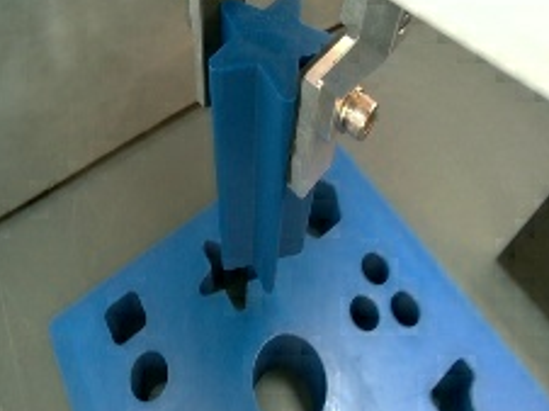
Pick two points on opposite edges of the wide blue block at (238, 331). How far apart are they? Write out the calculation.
Physical span: about 27.5 cm
Edge pixels: (52, 331), (491, 331)
Span in the image = 491 - 52 = 439 px
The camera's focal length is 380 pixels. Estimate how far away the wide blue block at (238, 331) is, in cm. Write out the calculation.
Depth = focal length * physical span / span in the image = 380 * 27.5 / 439 = 23.8 cm
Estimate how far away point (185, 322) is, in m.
0.240
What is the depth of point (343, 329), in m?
0.237
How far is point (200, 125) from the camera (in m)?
0.385
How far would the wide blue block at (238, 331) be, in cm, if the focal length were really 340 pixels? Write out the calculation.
Depth = focal length * physical span / span in the image = 340 * 27.5 / 439 = 21.3 cm
